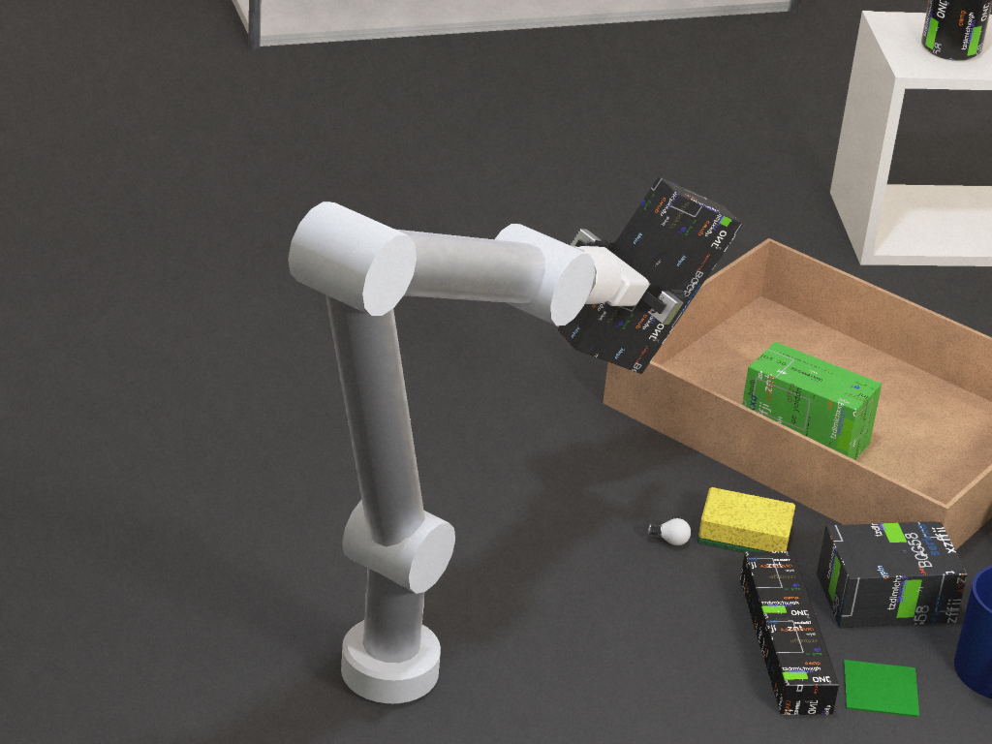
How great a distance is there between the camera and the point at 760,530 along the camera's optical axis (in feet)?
7.722

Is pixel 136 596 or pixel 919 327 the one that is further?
pixel 919 327

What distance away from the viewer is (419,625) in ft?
7.025

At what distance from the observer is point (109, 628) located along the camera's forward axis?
2.208 m

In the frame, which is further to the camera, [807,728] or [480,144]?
[480,144]

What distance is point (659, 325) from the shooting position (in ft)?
7.674

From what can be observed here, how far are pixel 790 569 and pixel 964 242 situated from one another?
72.1cm

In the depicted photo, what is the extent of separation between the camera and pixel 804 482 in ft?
7.977

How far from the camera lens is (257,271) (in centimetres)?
272.6

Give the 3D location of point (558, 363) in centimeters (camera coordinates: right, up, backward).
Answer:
(6.7, 0.9, -261.9)

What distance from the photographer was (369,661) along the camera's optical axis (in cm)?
214.6

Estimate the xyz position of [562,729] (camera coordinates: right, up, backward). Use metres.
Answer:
(0.058, -0.314, -2.143)

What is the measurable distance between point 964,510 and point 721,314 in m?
0.431

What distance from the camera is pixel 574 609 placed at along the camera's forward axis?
2.280 m

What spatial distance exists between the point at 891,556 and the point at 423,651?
1.500 feet

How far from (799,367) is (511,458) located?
1.021 feet

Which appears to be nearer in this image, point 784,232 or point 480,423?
point 480,423
